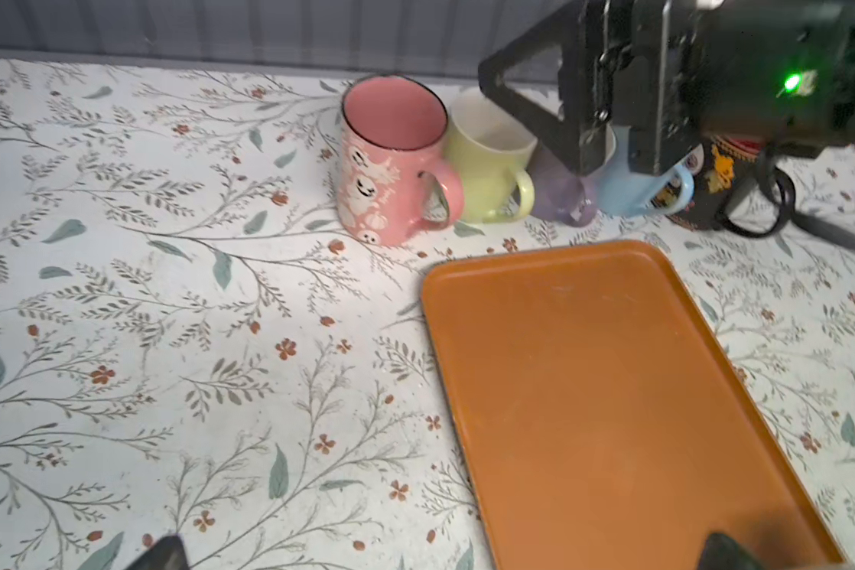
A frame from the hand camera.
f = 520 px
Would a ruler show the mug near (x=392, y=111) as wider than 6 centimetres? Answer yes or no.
Yes
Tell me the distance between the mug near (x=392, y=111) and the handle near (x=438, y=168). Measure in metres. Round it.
0.08
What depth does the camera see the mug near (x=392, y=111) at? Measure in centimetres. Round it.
45
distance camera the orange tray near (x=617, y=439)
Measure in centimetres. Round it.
42
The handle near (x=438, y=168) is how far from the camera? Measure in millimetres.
400
